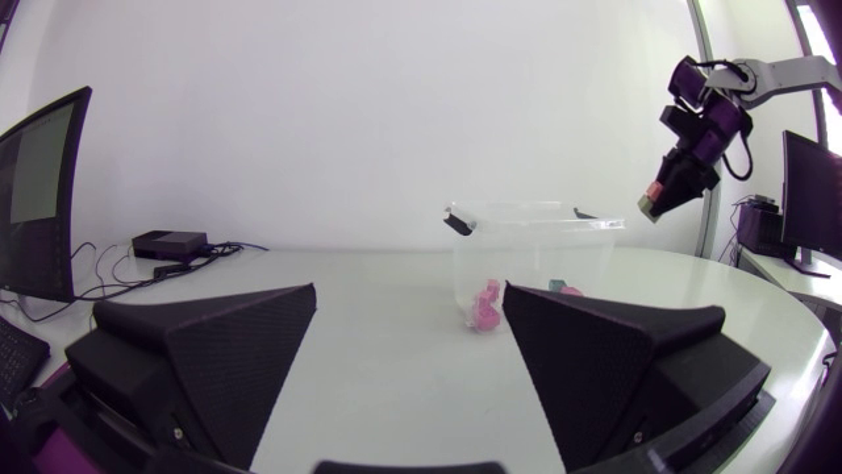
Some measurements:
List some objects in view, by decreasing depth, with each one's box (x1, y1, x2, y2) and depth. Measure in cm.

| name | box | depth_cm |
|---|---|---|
| pink plastic toy | [474, 305, 500, 332] | 40.9 |
| pink plastic toy | [475, 291, 496, 308] | 40.6 |
| pink plastic toy | [487, 279, 500, 303] | 39.8 |
| clear plastic box | [445, 201, 625, 327] | 38.1 |

